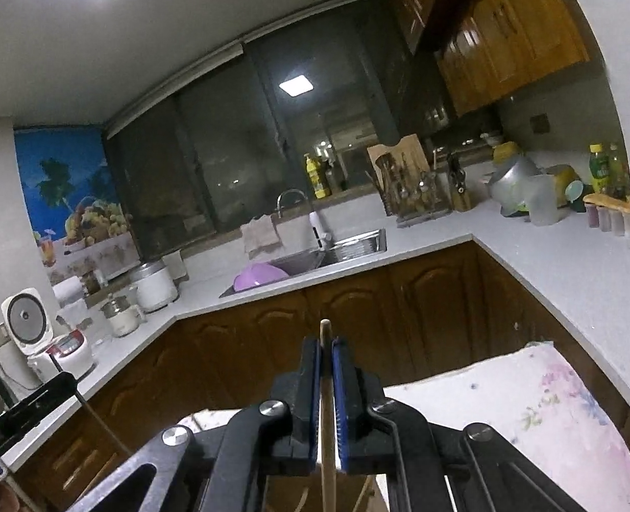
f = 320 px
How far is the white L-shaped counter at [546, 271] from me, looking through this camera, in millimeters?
Its depth is about 594 millimeters.

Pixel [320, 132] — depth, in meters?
Its depth is about 1.787 meters.

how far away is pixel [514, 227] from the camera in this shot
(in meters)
Depth: 0.944 meters.

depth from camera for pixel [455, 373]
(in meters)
Its depth is about 0.486 meters.

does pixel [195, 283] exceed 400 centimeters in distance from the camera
No

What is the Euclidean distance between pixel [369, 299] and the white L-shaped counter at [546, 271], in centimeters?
Best guess: 73.5 centimeters.

